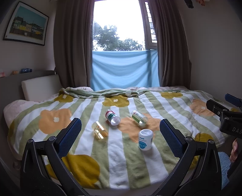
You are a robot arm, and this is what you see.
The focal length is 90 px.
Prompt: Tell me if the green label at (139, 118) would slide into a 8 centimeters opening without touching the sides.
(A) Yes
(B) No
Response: A

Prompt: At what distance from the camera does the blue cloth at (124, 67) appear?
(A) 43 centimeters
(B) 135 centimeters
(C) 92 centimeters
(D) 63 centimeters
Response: B

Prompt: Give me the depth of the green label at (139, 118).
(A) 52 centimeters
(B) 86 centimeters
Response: A

